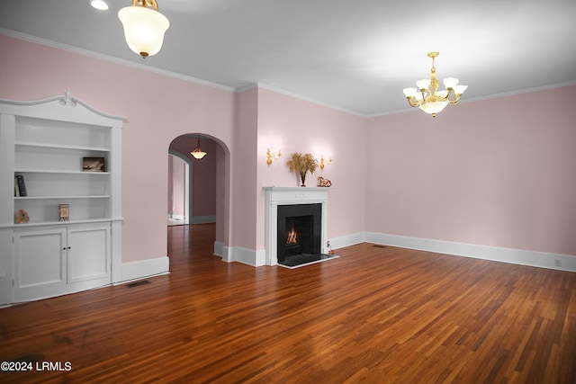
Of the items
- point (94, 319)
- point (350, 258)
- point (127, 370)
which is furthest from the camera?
point (350, 258)

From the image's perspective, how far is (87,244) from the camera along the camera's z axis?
421 cm

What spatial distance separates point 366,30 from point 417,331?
3.15m

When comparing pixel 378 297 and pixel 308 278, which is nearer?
pixel 378 297

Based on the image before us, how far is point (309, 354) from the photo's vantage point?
103 inches

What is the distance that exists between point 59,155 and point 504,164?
7114mm

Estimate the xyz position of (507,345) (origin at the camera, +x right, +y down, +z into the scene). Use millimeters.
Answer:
(1890, 1327, 2811)

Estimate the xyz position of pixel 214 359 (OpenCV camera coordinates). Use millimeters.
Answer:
(-571, 1303, 2537)

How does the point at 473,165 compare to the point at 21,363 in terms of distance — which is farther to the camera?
the point at 473,165

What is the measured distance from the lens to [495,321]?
3.32 meters

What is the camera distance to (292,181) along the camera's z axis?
620 cm

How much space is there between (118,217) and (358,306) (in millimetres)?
3342

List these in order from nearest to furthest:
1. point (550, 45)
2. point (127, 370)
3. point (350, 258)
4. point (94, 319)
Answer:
point (127, 370) → point (94, 319) → point (550, 45) → point (350, 258)

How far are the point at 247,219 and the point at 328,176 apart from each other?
218 centimetres

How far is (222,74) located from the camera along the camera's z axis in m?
5.08

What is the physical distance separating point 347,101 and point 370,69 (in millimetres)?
1833

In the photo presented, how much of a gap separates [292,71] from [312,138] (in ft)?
6.04

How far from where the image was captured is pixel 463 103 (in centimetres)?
643

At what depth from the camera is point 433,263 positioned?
5781mm

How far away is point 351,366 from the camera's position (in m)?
2.45

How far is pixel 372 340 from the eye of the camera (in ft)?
9.42

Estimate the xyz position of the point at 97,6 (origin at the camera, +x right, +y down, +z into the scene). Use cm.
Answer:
(-183, -178, 313)

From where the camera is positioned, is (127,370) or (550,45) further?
(550,45)
